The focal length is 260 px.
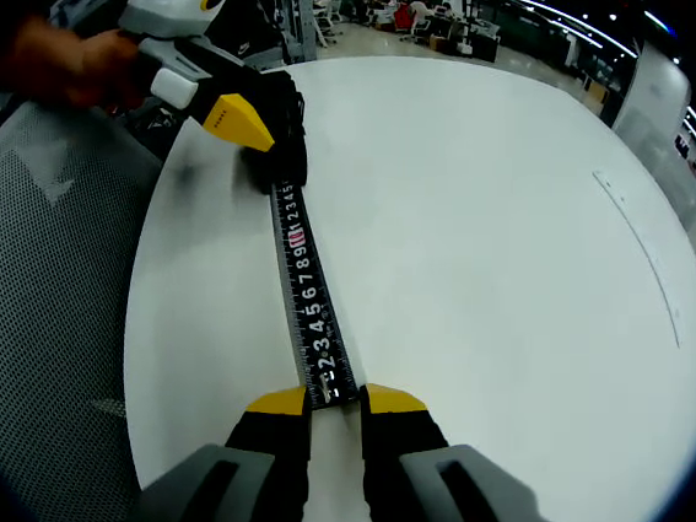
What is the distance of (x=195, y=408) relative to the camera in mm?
116

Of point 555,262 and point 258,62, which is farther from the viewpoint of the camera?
point 258,62

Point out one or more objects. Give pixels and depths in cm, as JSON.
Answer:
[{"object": "blade", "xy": [305, 291], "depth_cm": 13.9}, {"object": "case", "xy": [284, 146], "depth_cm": 16.9}]

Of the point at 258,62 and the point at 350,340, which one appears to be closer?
the point at 350,340

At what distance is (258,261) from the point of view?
0.553ft

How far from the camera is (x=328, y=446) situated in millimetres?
109

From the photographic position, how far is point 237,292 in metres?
0.16

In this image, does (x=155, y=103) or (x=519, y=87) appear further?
(x=155, y=103)

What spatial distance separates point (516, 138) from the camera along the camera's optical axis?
0.27 m

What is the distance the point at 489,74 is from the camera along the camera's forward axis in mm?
442

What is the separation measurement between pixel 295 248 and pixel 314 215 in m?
0.04

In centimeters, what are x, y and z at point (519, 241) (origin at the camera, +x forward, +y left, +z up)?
(17.6, -13.9, 1.6)

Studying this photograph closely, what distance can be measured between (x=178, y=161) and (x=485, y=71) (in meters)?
0.69

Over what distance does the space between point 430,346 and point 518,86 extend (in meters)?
0.67

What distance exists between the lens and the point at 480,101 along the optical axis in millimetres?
324

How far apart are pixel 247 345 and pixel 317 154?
0.589 ft

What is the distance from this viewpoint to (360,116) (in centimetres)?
27.2

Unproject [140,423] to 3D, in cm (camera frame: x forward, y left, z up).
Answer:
(10.4, 13.6, -10.7)
